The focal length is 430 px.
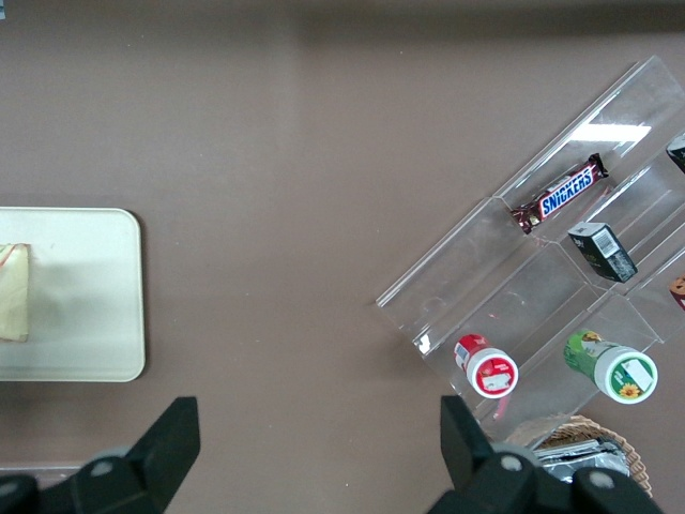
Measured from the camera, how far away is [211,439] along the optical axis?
2.099 feet

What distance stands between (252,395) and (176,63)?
1.591 feet

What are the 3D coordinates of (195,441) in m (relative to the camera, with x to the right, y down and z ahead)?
(-0.050, 0.061, 0.139)

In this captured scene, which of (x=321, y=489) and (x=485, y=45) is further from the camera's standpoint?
(x=321, y=489)

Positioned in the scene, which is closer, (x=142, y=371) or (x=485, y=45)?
(x=485, y=45)

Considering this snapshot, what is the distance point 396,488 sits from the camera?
649 millimetres

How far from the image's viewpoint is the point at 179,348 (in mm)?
628

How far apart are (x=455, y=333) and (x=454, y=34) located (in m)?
0.42

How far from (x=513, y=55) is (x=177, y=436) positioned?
635 mm

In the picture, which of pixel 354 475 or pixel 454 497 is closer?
pixel 454 497

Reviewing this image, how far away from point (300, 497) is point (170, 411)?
0.62m

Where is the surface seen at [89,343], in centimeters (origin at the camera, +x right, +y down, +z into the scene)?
(-38.0, 13.1, 62.6)

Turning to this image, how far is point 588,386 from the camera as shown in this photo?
1.891 feet

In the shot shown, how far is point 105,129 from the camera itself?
60.0 cm

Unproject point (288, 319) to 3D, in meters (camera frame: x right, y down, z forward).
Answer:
(-0.089, 0.097, 0.623)

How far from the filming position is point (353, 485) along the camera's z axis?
0.65 meters

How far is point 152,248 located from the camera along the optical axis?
61.3cm

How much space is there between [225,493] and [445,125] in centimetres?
63.6

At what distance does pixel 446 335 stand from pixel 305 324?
206 mm

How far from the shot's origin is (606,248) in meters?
0.47

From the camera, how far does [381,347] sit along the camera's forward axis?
624mm

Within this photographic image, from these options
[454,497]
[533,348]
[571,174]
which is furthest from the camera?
[533,348]

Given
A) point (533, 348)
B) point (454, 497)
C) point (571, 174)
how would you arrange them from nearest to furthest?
1. point (454, 497)
2. point (571, 174)
3. point (533, 348)
